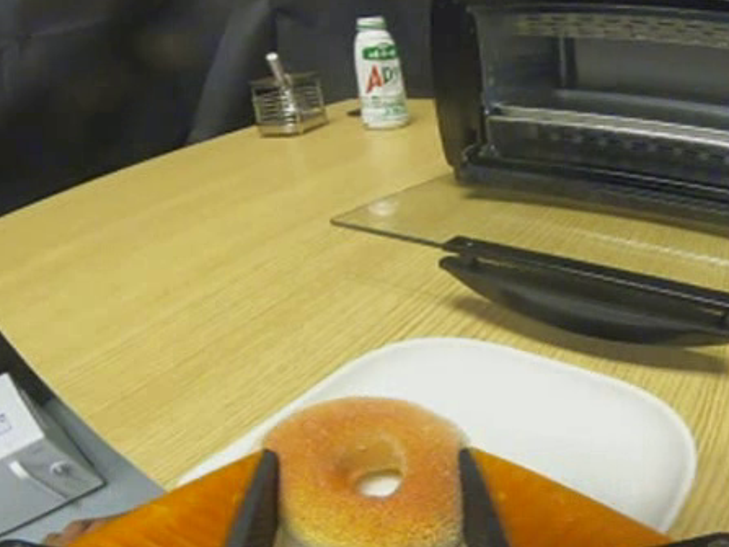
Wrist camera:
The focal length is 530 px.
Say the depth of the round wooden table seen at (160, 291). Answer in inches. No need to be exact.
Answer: Its depth is about 14in.
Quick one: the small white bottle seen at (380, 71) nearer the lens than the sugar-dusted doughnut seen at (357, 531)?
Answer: no
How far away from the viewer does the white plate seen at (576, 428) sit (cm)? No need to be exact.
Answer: 18cm or so.
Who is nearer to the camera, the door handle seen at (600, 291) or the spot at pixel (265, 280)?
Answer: The closer one is the door handle seen at (600, 291).
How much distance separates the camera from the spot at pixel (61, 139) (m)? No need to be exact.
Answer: Close to 0.92m.
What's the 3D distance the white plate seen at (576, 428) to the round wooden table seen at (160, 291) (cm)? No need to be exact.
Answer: The distance is about 28cm.
